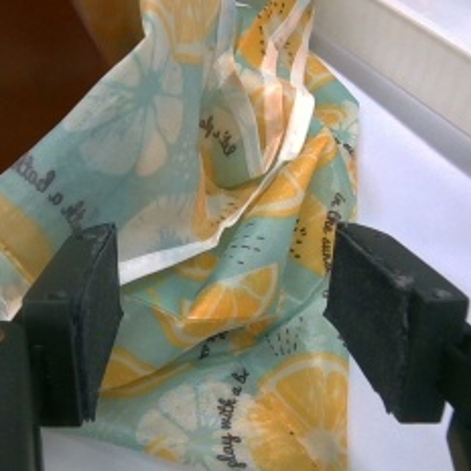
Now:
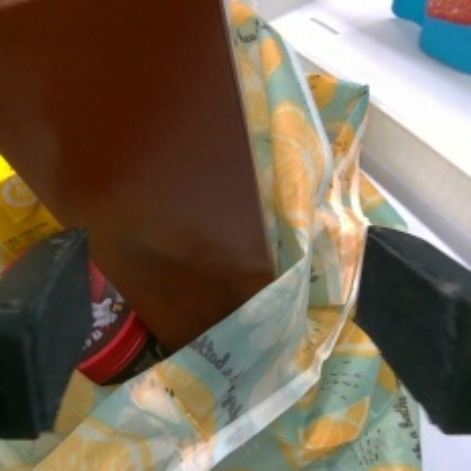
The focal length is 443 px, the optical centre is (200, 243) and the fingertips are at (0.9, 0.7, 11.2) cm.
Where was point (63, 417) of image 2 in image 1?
out of view
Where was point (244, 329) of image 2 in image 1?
[71, 138]
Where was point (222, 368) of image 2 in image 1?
[46, 192]
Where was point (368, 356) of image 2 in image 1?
[278, 217]
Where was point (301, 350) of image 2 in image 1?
[203, 219]
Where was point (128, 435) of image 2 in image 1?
out of view
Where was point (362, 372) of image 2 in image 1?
[267, 235]
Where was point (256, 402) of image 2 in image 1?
[122, 259]
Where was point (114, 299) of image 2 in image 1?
out of view
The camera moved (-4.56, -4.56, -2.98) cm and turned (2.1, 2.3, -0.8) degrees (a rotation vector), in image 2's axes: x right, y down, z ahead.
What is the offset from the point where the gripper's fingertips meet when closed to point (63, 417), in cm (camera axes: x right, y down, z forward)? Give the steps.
Same point in image 1: out of view, so can't triangulate
Depth ≈ 14.9 cm
Right of the camera = (x − centre x) × depth / focal length = (63 − 200) × 14.9 / 443 = -4.6 cm
Down from the camera = (y − centre y) × depth / focal length = (417 − 243) × 14.9 / 443 = 5.9 cm
Offset = (right, down, depth) − fingertips = (-4.6, 5.9, 14.9) − (0.9, 0.7, 11.2) = (-5.5, 5.2, 3.7) cm
Between the fingers? no
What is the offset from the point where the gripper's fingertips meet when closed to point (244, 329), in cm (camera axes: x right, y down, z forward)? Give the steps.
Same point in image 1: (71, 138)
Lens distortion: small
Corrected for the turn = (71, 138) rotated by (-2.1, -2.3, 0.8) degrees = (54, 152)
Shift in x = 54 − 244 = -190 px
Pixels from centre = 54 − 200 = -146 px
Depth = (focal length × move right − pixels from centre × move ahead) / shift = (443 × (-4.56) − (-146) × (-2.98)) / (-190) = (-2020.08 − 435.08) / (-190) = -2455.16 / (-190) = 12.9 cm
Right of the camera = (x − centre x) × depth / focal length = (244 − 200) × 12.9 / 443 = 1.3 cm
Down from the camera = (y − centre y) × depth / focal length = (329 − 243) × 12.9 / 443 = 2.5 cm
Offset = (right, down, depth) − fingertips = (1.3, 2.5, 12.9) − (0.9, 0.7, 11.2) = (0.4, 1.8, 1.7) cm
Between the fingers? no
